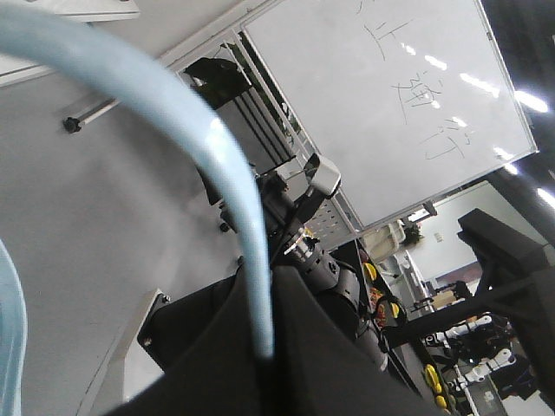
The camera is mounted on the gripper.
Could you tell me how far apart the whiteboard at pixel <381, 103> and the spot at pixel <427, 44> really are?
A. 6.7 feet
B. 1.9 feet
C. 3.5 feet
D. 1.0 feet
D.
Distance of the whiteboard at pixel <381, 103> from the lens?
A. 9.2 feet
B. 6.5 feet
C. 4.5 feet
B.
Checking: how far is the spot at pixel <449, 130> from my camera right now?
A. 12.3 feet
B. 6.6 feet
B.
Is the spot at pixel <172, 196> nearer to the point the photo was taken from than the spot at pixel <427, 44>?
A. Yes
B. No
B.
Depth estimate for the spot at pixel <462, 26>, please.
A. 1.3 feet
B. 2.7 feet
C. 6.0 feet
D. 0.6 feet
C.
How far away does the spot at pixel <263, 54> sit from the point where this was shot?
A. 6.2 feet
B. 12.8 feet
A.
Depth-wise, how much farther is the spot at pixel <79, 263> than the spot at pixel <47, 378>?
A. 1.4 feet
B. 1.0 feet
B.
